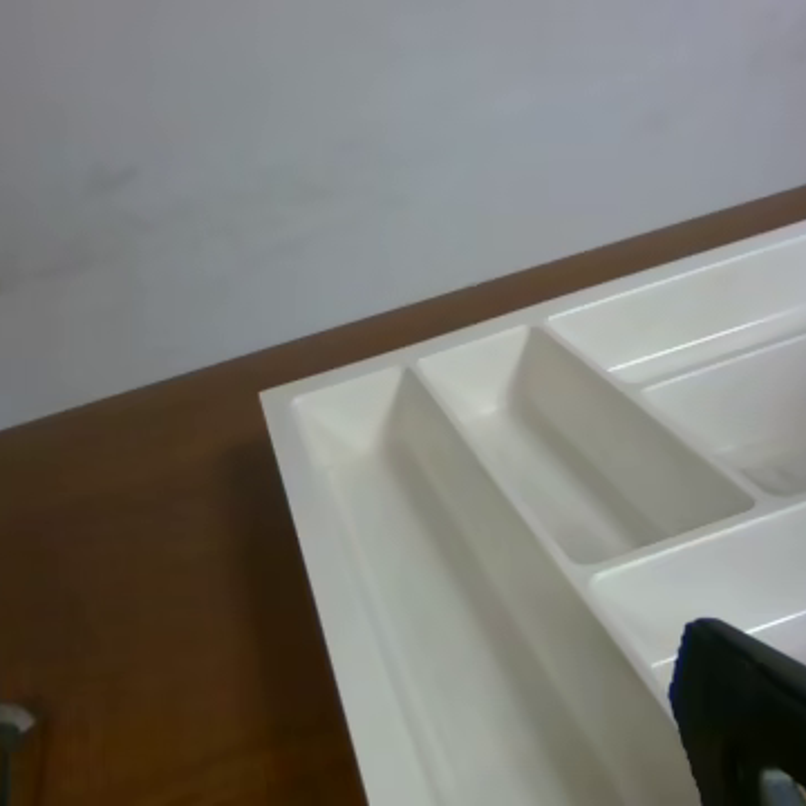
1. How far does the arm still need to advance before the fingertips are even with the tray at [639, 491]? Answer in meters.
0.225 m
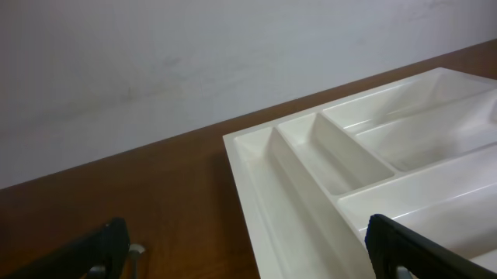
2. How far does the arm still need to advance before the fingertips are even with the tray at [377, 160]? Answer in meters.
0.190 m
